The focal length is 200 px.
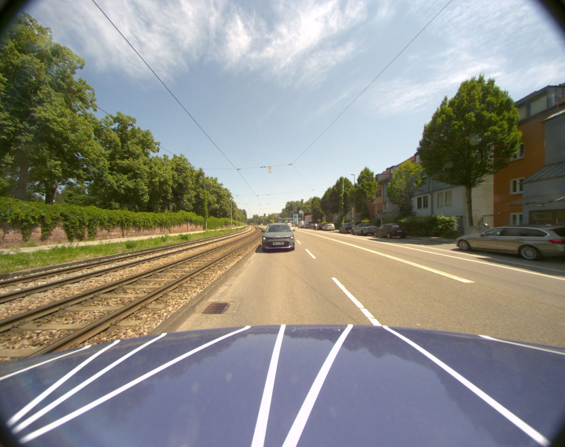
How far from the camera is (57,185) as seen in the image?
15317 millimetres

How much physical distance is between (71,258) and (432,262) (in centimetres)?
1482

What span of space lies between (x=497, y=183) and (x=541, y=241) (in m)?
12.6

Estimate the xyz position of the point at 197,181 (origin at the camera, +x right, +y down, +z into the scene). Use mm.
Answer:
(-21591, -11151, 49950)

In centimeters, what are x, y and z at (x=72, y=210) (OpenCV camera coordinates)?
(-1580, -110, 1487)

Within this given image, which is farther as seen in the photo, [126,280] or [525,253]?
[525,253]

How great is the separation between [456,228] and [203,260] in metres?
24.3

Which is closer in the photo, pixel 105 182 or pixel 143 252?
pixel 143 252

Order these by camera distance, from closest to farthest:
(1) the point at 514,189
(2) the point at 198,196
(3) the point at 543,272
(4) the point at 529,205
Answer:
1. (3) the point at 543,272
2. (4) the point at 529,205
3. (1) the point at 514,189
4. (2) the point at 198,196

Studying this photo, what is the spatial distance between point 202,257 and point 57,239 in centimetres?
1254

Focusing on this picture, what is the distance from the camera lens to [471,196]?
1634cm

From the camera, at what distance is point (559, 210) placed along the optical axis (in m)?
11.4

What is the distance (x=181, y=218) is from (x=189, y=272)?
27.7 meters

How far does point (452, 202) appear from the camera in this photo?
21.0 meters

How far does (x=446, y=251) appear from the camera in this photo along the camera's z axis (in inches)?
485

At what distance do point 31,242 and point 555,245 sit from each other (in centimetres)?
2659

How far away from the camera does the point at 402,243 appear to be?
16762 millimetres

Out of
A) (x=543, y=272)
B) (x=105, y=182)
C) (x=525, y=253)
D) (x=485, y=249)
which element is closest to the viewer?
(x=543, y=272)

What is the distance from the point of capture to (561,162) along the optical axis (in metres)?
12.3

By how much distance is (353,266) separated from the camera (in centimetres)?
737

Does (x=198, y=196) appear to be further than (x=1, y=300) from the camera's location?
Yes

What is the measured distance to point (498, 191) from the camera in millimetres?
17081

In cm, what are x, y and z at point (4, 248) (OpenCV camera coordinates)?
(-1579, 128, 1121)
